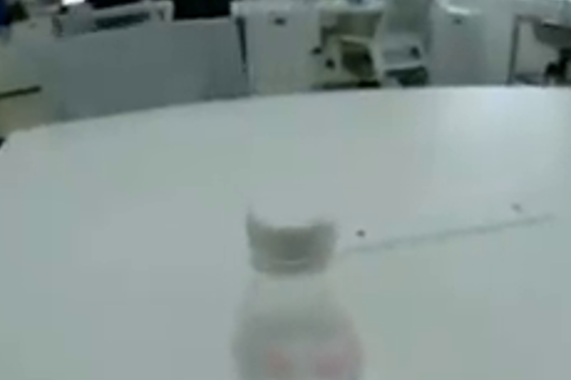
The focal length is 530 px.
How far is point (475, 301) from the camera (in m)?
0.441
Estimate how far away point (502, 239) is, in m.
0.537
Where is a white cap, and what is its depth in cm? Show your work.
Pixel: (279, 247)
Endpoints: (249, 242), (333, 242)
Size in the image = 333 - 249 = 84 px
True size ≈ 2.9 cm
Distance from the camera = focal length * true size / size in the image = 530 * 2.9 / 84 = 18.3 cm
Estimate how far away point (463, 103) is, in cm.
103.1
